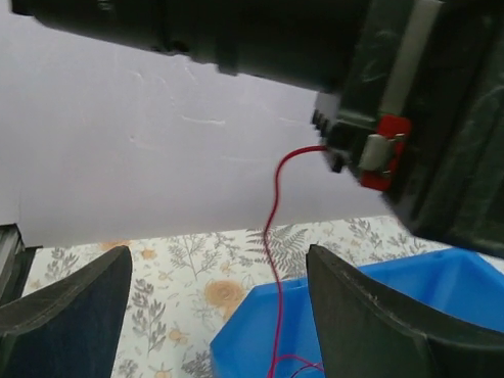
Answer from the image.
In gripper-forward terms, how far away is the blue bin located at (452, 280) from the tips?
a) 4.3 cm b) 9.7 cm c) 2.9 cm d) 6.5 cm
Answer:
b) 9.7 cm
Before grasping the blue bin, should you move the gripper right?
a) Yes b) No
Answer:
a) Yes
